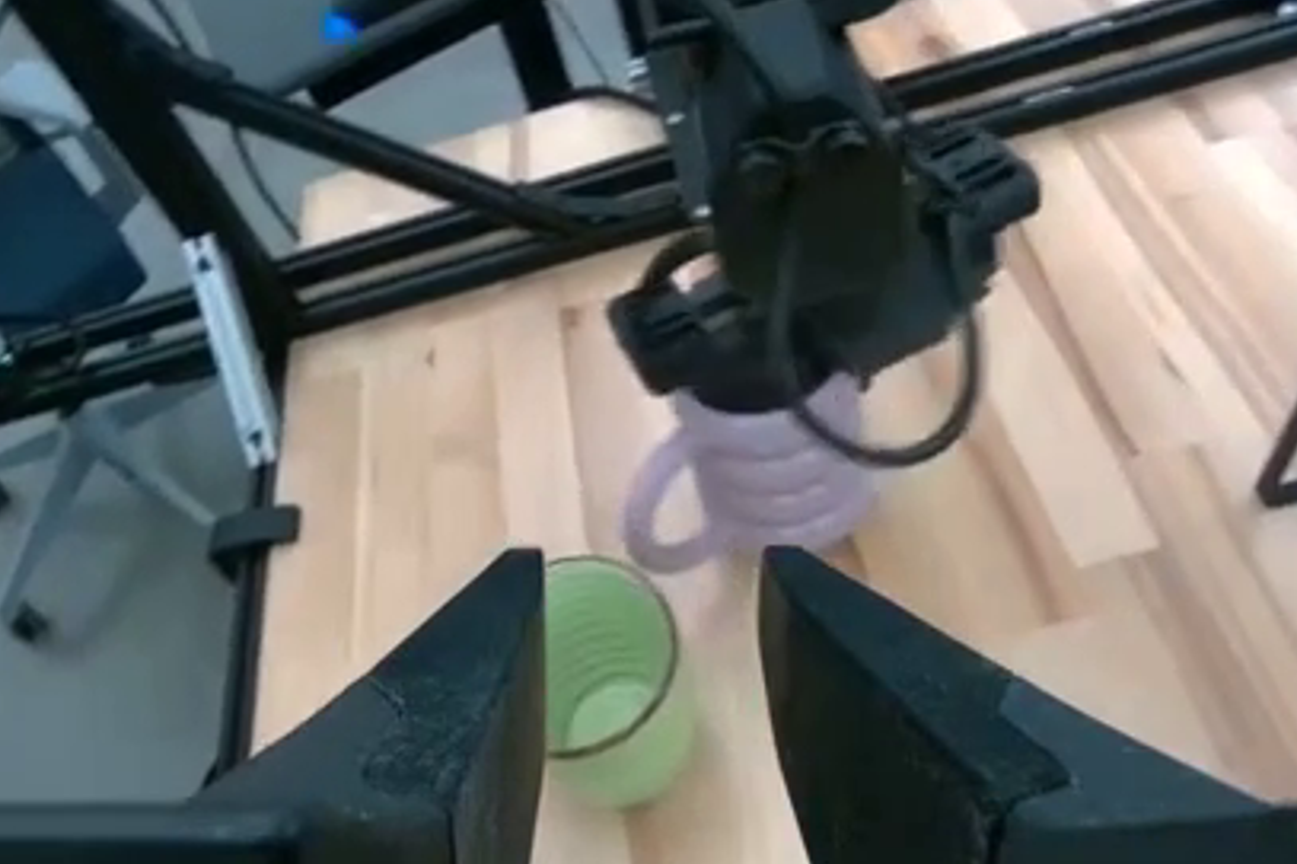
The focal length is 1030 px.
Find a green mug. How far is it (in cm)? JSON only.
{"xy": [597, 763], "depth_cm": 39.6}
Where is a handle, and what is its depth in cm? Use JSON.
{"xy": [677, 559], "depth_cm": 52.4}
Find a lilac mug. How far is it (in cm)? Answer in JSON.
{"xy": [782, 486], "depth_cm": 45.9}
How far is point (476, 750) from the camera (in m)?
0.064
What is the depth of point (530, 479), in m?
0.611
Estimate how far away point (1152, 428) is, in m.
0.521
